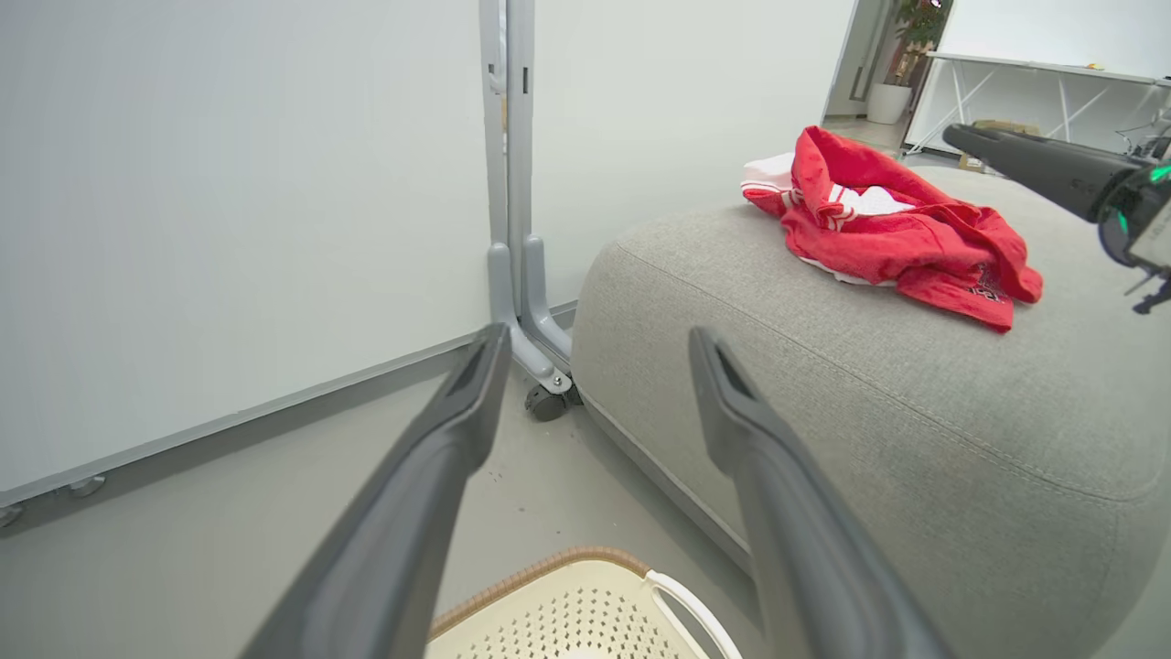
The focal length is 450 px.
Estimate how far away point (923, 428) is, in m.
0.330
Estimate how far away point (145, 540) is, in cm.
53.8
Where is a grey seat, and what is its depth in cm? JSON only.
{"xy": [985, 436], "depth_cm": 31.1}
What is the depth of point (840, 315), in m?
0.404
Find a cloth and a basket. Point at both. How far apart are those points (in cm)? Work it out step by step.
Cloth: at (875, 227), depth ~ 42.4 cm
Basket: at (579, 607), depth ~ 45.6 cm
Offset in the image plane ~ 47.8 cm
Depth offset = 45.6 - 42.4 = 3.2 cm
Straight-line distance = sqrt(offset in the image plane**2 + depth offset**2) = sqrt(47.8**2 + 3.2**2) = 47.9 cm
